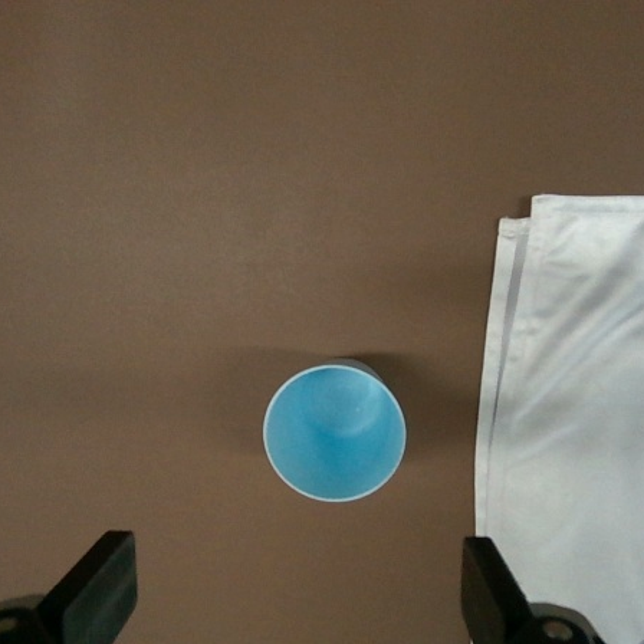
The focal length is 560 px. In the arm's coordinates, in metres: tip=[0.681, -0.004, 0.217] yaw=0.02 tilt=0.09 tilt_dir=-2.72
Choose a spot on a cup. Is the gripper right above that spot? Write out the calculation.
Cup: at (334, 431)
Spot straight below the gripper: (345, 403)
Offset right in the image: about -0.008 m
Offset up in the image: about -0.020 m
Image right, in the arm's axes = (cos(yaw), sin(yaw)) = (cos(0.02), sin(0.02)) = (1.000, 0.020)
Image up, in the arm's axes = (-sin(yaw), cos(yaw)) = (-0.020, 1.000)
Move = offset right * image right + offset up * image up = -0.008 * (1.000, 0.020) + (-0.020) * (-0.020, 1.000) = (-0.008, -0.020) m
Goal = tip + move = (0.681, -0.004) + (-0.008, -0.020) = (0.673, -0.024) m
Distance to move = sqrt((-0.008)^2 + (-0.020)^2) = 0.022 m
Lined up (within 0.02 m)? 0.022 >= 0.02, so no
